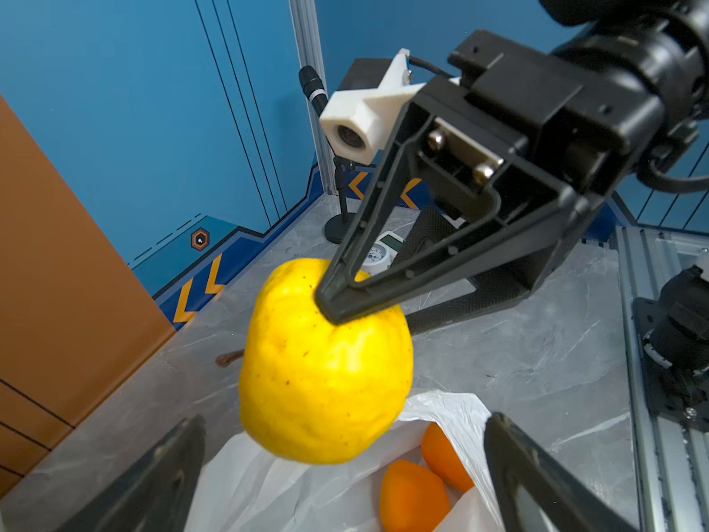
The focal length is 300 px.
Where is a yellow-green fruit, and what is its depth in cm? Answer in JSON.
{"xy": [325, 385], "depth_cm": 9.4}
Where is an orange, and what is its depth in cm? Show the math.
Location: (413, 497)
Edge pixels: (380, 496), (447, 496)
Size in pixels = 447 - 380 = 67 px
Physical size ≈ 6.9 cm
Depth = focal length × physical size / size in pixels = 300 × 6.9 / 67 = 30.9 cm
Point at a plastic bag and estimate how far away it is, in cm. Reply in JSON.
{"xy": [259, 492], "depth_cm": 24.9}
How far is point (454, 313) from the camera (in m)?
0.147
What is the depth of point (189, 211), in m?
0.594
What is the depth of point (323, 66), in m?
0.775
